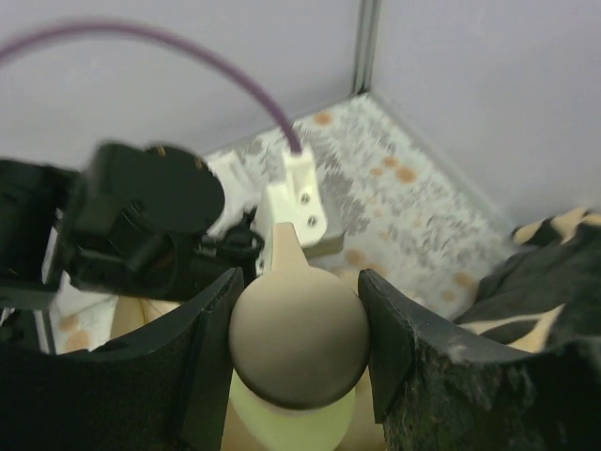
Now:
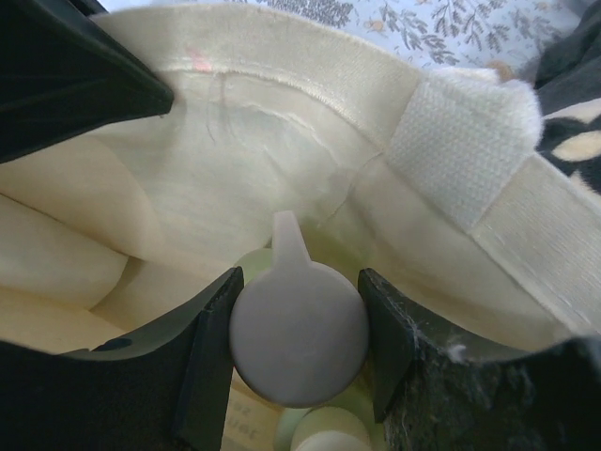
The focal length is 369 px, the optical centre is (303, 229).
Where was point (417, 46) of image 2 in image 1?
[410, 254]
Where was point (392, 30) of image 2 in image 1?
[395, 241]
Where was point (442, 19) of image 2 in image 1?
[428, 238]
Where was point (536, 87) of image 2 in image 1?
[476, 300]
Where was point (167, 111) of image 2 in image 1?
hidden
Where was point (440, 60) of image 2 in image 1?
[425, 265]
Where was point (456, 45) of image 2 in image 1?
[436, 257]
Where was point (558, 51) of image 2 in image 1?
[488, 281]
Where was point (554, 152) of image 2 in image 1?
hidden
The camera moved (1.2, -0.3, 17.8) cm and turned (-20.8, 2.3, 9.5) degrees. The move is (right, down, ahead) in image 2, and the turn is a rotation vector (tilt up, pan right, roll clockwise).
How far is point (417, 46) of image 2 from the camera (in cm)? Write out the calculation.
Match in image 1: (410, 254)
Lens distortion: small
With the camera's turn undone = (410, 254) rotated by (20.8, -2.3, -9.5) degrees = (390, 100)
Shift in y = 100 - 46 = 54 px
Pixels from centre = 100 - 229 = -129 px
Depth = (focal length * move down - pixels from centre * move ahead) / shift = (369 * (-0.3) - (-129) * 17.8) / 54 = (-110.7 - (-2296.2)) / 54 = 2185.5 / 54 = 40.5 cm
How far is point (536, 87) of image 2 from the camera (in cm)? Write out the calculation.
Match in image 1: (476, 300)
Lens distortion: small
With the camera's turn undone = (476, 300) rotated by (20.8, -2.3, -9.5) degrees = (458, 137)
Shift in x = 458 - 536 = -78 px
Pixels from centre = 458 - 303 = 155 px
Depth = (focal length * move right - pixels from centre * move ahead) / shift = (369 * 1.2 - 155 * 17.8) / (-78) = (442.8 - 2759) / (-78) = -2316.2 / (-78) = 29.7 cm
